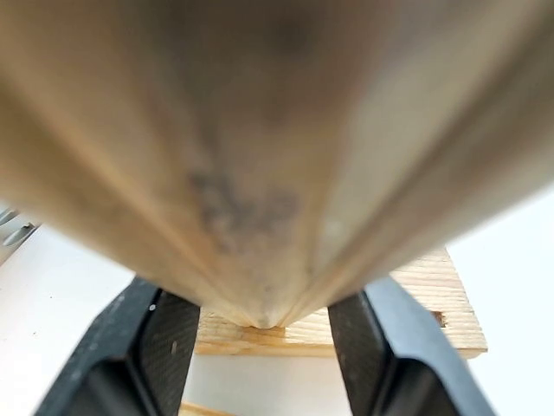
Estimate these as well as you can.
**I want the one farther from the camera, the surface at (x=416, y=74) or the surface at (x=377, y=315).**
surface at (x=377, y=315)

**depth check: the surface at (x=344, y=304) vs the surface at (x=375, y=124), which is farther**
surface at (x=344, y=304)

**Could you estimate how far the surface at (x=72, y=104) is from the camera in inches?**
1.2

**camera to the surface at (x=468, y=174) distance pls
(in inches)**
1.4

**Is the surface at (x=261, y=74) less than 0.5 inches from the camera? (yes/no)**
no

